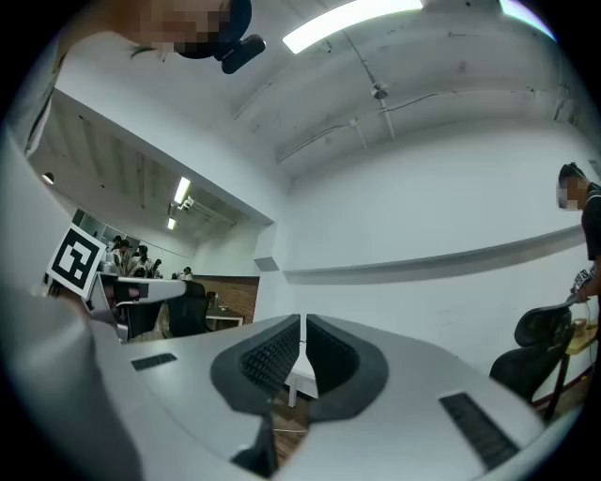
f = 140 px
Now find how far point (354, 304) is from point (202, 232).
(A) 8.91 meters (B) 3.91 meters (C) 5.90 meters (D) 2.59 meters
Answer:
(C)
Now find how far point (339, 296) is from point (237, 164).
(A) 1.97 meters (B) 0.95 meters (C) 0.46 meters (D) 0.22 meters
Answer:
(A)
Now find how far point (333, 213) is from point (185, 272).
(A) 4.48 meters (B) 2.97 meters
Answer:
(A)
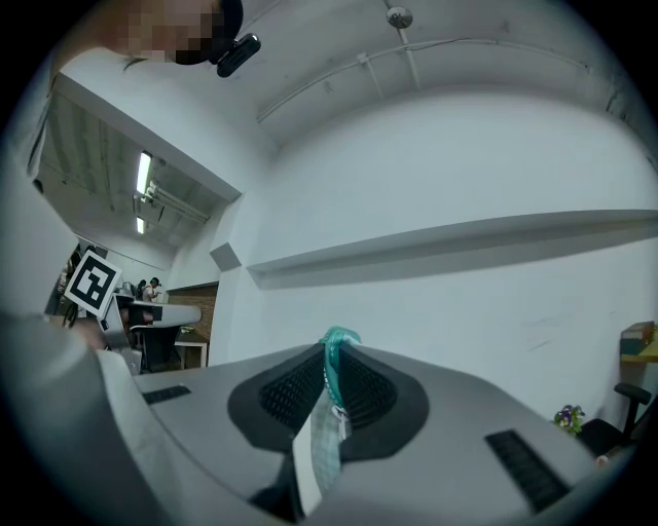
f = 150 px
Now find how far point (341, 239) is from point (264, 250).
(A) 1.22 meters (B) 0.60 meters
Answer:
(B)
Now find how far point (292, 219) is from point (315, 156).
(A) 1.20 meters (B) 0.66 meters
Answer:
(B)
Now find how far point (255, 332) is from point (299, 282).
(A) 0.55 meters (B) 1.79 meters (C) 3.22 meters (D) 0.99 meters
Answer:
(A)
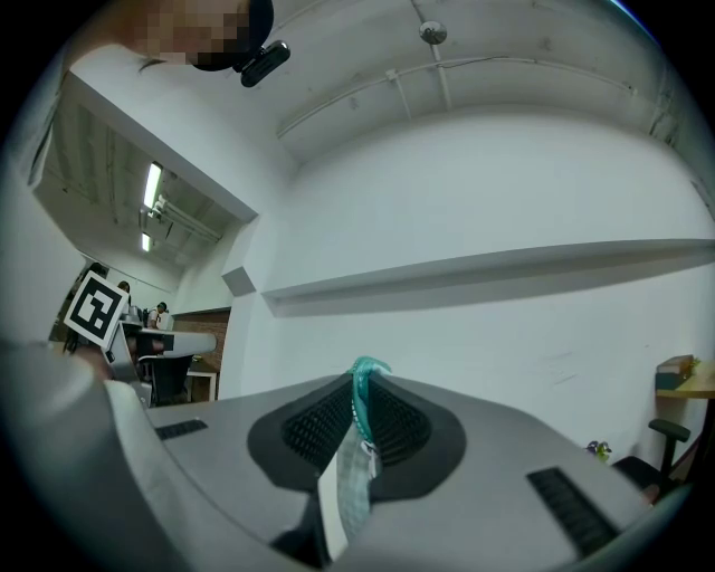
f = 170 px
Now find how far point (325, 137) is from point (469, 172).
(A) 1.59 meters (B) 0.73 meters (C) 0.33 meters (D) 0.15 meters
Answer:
(A)
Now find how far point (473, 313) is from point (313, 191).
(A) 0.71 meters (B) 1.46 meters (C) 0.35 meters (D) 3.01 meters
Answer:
(B)
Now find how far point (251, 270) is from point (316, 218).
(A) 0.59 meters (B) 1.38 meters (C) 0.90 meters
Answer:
(A)
